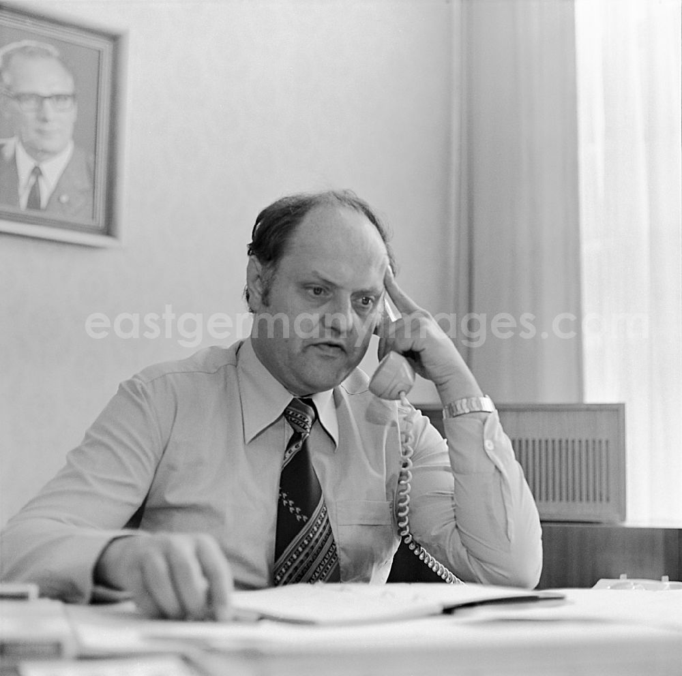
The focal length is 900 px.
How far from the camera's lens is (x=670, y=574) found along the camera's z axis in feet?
6.57

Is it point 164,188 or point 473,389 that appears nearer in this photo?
point 473,389

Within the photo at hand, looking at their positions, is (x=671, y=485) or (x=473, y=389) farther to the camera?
(x=671, y=485)

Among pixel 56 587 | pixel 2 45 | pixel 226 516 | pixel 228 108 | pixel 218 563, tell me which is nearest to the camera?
pixel 218 563

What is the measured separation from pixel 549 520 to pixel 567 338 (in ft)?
2.10

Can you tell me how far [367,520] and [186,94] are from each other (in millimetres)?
1411

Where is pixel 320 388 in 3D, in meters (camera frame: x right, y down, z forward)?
(-0.04, 0.09, 1.57)

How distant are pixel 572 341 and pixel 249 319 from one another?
3.11 feet

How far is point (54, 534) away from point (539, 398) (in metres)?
1.89

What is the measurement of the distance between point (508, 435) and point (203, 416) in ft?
3.22

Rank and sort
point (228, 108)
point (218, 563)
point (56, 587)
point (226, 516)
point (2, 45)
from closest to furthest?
point (218, 563) < point (56, 587) < point (226, 516) < point (2, 45) < point (228, 108)

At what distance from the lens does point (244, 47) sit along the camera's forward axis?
8.47 feet

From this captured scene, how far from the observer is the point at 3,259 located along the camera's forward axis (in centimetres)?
212

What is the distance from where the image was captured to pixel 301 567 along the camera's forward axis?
4.66 feet

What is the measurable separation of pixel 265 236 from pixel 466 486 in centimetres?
58

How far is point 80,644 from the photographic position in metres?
0.62

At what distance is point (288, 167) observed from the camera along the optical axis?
2.64 meters

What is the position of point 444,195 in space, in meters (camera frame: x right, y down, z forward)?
(0.35, -0.48, 3.03)

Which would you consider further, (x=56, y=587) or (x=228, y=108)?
(x=228, y=108)

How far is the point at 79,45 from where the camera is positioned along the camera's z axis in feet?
7.42

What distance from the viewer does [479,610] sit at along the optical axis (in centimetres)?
85

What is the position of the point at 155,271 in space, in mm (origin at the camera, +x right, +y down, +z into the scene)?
(-491, -176, 2365)

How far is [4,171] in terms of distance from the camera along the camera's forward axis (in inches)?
83.9
